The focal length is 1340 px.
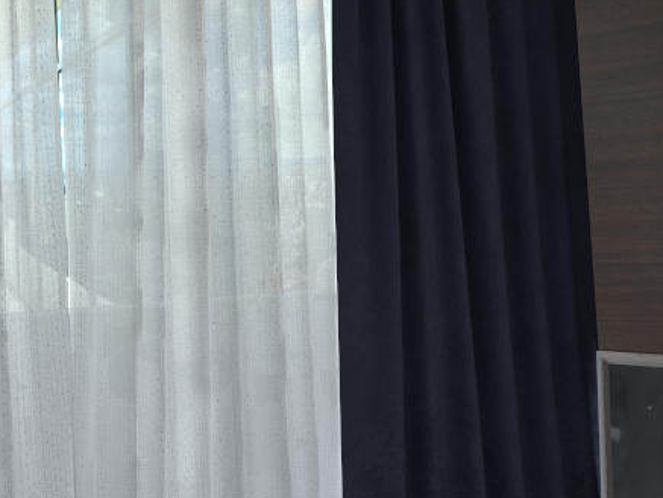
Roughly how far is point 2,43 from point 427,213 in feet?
5.03

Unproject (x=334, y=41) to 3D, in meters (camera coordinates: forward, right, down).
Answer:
(4.09, 0.01, -0.63)

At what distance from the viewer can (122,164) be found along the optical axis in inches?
142

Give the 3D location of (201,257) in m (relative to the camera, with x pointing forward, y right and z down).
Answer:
(3.74, -0.36, 0.02)

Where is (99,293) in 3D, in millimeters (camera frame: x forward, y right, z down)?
(3624, -628, 121)

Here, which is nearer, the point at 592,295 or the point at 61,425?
the point at 61,425

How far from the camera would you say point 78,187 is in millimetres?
3531

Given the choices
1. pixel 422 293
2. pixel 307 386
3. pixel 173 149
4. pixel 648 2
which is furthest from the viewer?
pixel 422 293

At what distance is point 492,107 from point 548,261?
1.99 ft

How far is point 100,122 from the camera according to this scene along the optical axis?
3.63 meters

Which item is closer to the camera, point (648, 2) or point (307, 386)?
point (648, 2)

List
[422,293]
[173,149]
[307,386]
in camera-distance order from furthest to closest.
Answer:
[422,293], [307,386], [173,149]

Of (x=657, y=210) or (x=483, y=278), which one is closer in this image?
(x=657, y=210)

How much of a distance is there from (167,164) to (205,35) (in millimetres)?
383

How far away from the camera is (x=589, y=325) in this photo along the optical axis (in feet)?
15.9

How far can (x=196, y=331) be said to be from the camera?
375 cm

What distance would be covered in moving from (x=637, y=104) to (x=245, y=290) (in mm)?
1434

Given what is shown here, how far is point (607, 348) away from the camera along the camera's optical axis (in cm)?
301

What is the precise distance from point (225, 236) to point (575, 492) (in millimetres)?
1698

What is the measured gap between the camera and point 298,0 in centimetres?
406

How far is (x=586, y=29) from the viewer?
118 inches

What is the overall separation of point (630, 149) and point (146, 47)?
4.69 ft

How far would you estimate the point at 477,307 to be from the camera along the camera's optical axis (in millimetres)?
4487
